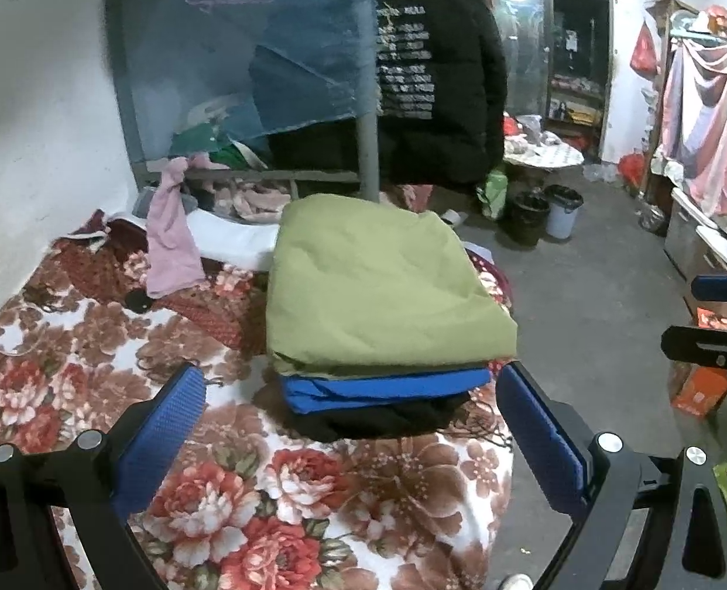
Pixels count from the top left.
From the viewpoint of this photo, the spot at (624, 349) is 134.4 cm away.
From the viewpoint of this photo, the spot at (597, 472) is 6.6 cm away.
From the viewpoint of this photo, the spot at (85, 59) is 69.7 cm away.
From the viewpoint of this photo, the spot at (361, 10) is 59.3 cm away.
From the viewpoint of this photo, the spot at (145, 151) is 103.4 cm away.
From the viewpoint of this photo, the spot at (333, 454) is 52.2 cm away.
